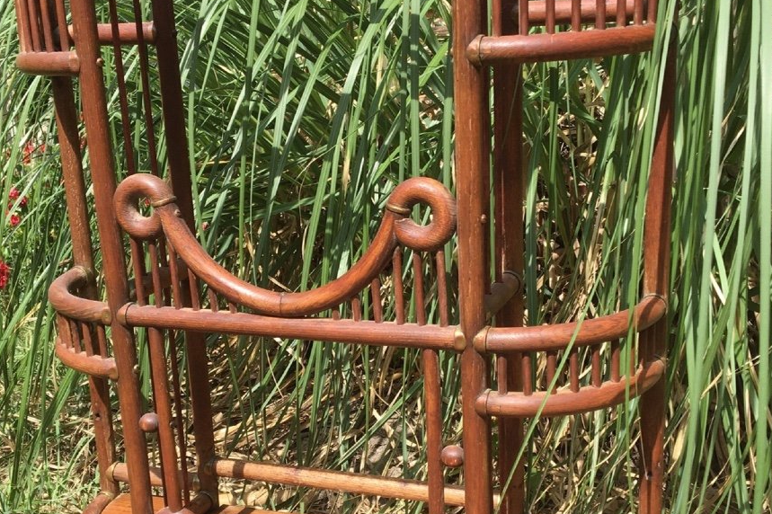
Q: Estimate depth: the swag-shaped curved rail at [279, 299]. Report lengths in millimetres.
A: Depth: 1808 mm.
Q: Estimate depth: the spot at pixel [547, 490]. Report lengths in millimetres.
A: Depth: 2215 mm.
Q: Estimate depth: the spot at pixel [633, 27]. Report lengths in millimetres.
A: Depth: 1669 mm.
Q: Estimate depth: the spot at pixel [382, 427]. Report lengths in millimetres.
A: Depth: 2403 mm.
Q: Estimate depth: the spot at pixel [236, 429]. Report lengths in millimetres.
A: Depth: 2458 mm.
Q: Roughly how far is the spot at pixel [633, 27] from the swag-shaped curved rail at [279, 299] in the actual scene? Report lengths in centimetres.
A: The distance is about 51 cm.
